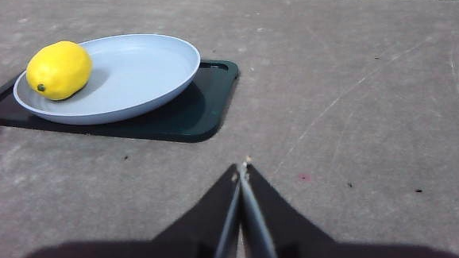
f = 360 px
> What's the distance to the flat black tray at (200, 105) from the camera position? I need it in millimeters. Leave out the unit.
382
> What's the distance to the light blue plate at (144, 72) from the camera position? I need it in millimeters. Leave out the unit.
437
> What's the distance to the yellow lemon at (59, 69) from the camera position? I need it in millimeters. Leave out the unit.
367
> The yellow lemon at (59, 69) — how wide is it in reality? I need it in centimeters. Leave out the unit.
6.8
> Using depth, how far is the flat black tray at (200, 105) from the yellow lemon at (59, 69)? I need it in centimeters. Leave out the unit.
14.8
